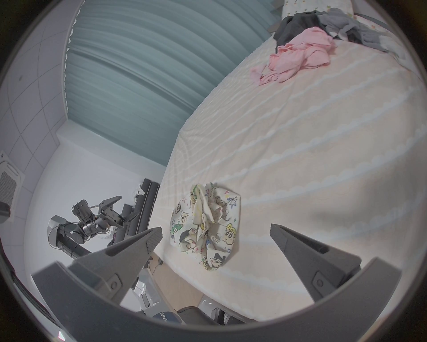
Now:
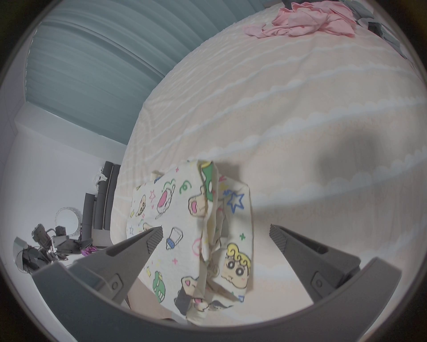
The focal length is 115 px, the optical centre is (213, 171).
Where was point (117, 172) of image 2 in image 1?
[155, 189]
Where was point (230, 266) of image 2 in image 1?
[227, 234]
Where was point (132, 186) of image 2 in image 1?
[174, 199]
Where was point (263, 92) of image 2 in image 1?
[253, 141]
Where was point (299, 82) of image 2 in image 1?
[272, 132]
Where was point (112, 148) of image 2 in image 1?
[151, 168]
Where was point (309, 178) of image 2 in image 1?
[265, 190]
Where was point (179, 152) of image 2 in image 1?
[208, 176]
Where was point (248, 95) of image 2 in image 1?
[246, 142]
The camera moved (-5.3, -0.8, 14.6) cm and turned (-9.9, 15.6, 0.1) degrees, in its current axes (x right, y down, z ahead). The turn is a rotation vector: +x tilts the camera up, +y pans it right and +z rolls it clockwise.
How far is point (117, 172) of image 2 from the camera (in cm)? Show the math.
In image 1: (155, 189)
Lens distortion: too large to triangulate
Depth ≈ 174.9 cm
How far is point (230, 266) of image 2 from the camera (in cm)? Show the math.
In image 1: (227, 234)
Lens distortion: too large to triangulate
Depth ≈ 10.1 cm
